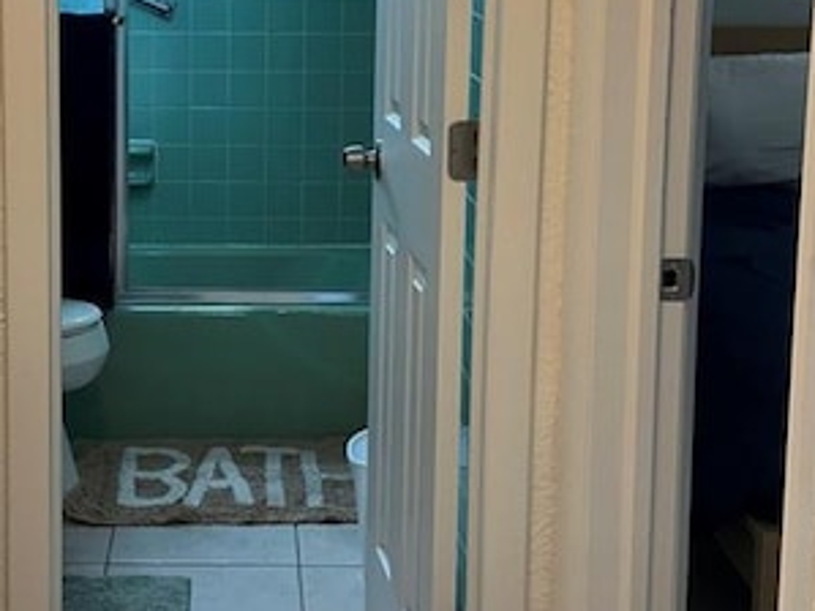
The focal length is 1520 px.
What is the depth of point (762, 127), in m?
2.918
